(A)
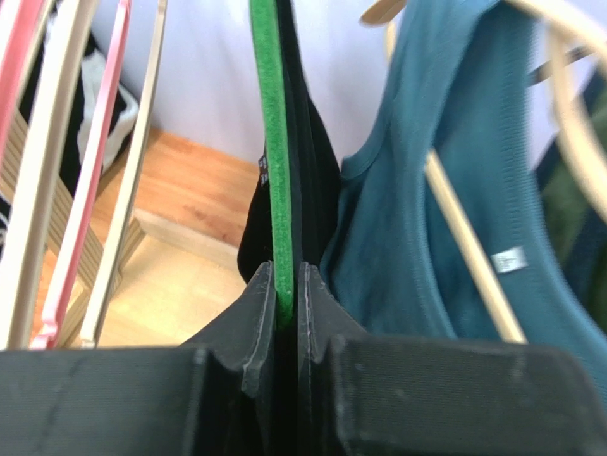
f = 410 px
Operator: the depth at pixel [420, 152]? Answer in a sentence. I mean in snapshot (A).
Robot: Pixel [420, 152] is at a depth of 237 mm.
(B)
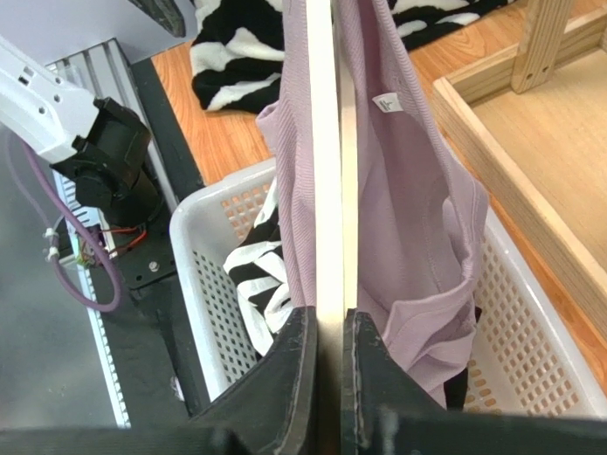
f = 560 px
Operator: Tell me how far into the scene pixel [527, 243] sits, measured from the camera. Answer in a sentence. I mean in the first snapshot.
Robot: The estimated depth of pixel [527, 243] from the camera is 214 mm.
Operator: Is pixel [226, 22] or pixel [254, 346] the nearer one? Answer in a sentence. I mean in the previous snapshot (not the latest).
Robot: Of pixel [226, 22] and pixel [254, 346], nearest the camera position is pixel [254, 346].
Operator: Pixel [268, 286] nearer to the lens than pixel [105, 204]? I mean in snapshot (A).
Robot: yes
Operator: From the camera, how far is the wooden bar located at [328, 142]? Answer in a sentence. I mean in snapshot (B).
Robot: The distance between the lens and the wooden bar located at [328, 142] is 131 mm.
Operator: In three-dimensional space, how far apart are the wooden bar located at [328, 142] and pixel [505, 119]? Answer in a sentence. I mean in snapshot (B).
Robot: The straight-line distance between the wooden bar located at [328, 142] and pixel [505, 119] is 569 mm.
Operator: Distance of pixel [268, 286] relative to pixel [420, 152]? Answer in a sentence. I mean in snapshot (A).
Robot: Pixel [268, 286] lies at a distance from pixel [420, 152] of about 156 mm.
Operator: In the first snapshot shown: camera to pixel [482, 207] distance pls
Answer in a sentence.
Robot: Pixel [482, 207] is at a depth of 232 mm.
